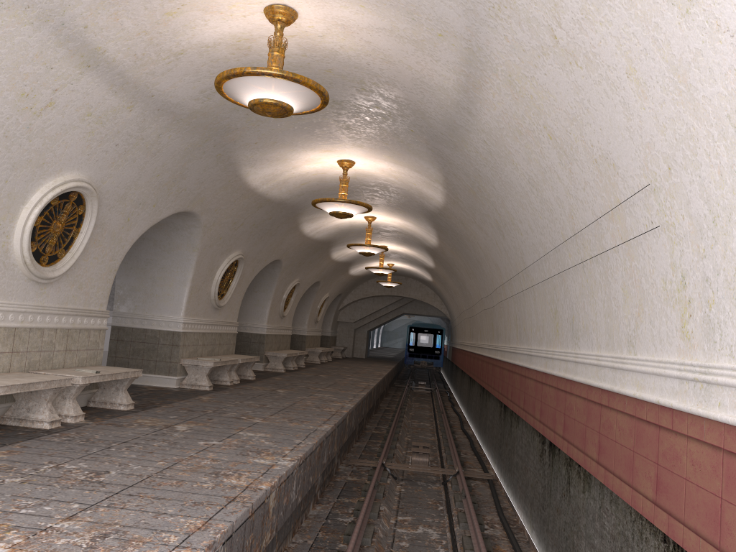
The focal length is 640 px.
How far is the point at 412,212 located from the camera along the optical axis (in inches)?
525

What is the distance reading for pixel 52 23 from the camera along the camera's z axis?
5.04 meters

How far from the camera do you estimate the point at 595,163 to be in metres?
4.28

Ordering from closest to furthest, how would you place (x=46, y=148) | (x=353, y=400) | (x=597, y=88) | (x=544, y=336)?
(x=597, y=88), (x=46, y=148), (x=544, y=336), (x=353, y=400)

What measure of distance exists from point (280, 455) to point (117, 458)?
1.47 metres

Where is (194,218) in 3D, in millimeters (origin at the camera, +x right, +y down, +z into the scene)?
(-2786, -917, 10229)

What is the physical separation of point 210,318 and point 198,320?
2.31 ft

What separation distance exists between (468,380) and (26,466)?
51.5 ft

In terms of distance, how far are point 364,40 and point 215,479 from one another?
407 cm

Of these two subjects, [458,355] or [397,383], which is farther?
[397,383]

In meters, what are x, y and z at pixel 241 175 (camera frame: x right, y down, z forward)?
(-1.97, -1.57, 9.97)

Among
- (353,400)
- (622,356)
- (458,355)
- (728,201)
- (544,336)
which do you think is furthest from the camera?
(458,355)

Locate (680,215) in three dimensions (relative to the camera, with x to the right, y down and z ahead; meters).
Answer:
(1.60, -0.31, 3.27)

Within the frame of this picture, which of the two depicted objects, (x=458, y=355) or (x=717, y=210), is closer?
(x=717, y=210)

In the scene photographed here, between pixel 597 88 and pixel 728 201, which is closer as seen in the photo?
pixel 728 201

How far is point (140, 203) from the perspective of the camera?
833cm

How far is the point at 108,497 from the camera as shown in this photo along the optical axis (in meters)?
4.21

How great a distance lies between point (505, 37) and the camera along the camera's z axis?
4381mm

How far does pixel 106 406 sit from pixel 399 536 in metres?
3.98

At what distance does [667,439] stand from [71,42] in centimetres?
535

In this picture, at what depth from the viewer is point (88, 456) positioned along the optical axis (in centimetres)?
536

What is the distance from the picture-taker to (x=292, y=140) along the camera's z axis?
928 cm

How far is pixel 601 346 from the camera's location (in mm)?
4887
